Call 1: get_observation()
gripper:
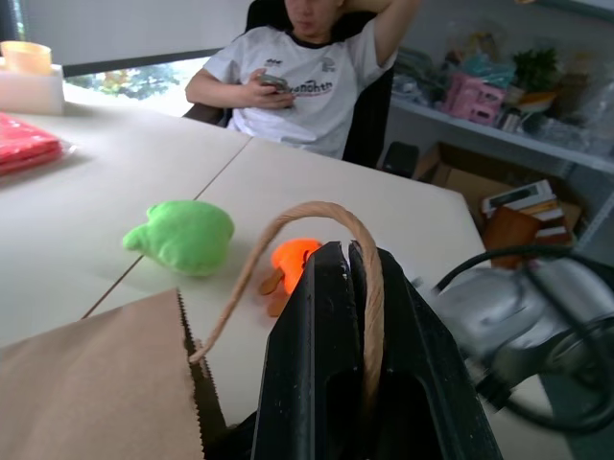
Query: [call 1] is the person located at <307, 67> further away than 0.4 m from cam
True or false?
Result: true
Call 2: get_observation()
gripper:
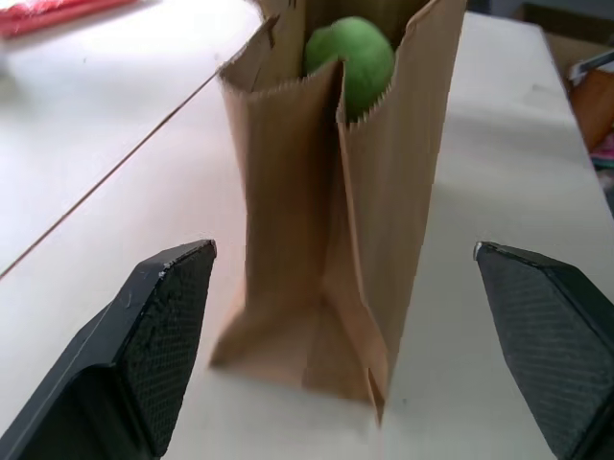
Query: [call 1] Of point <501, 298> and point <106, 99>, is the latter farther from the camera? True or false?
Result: true
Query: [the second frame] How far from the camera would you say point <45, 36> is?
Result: 0.404 m
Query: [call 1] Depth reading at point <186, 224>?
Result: 0.329 m
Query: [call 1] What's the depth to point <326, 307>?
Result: 0.066 m
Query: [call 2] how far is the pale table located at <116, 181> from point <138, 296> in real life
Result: 0.236 m
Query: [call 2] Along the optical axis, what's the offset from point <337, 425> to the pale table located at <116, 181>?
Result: 0.093 m
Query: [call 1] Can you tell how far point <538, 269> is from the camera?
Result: 0.228 m
